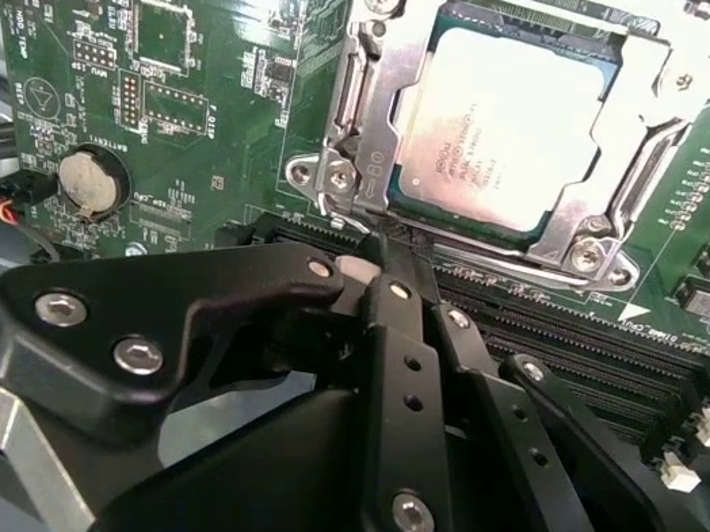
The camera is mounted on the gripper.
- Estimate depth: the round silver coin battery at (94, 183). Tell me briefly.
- Around 6.6 inches.
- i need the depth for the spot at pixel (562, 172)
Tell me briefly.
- The spot at pixel (562, 172) sits about 5.2 inches away.
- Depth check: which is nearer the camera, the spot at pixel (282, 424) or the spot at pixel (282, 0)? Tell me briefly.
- Looks like the spot at pixel (282, 424).
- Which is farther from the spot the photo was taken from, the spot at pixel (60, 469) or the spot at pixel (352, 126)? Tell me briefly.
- The spot at pixel (352, 126) is deeper.
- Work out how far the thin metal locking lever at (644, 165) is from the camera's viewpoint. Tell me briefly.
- I'd say 5.0 inches.
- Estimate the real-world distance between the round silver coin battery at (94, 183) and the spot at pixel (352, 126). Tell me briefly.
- Around 3.4 inches, point to point.
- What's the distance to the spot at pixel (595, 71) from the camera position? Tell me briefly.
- Maybe 4.7 inches.
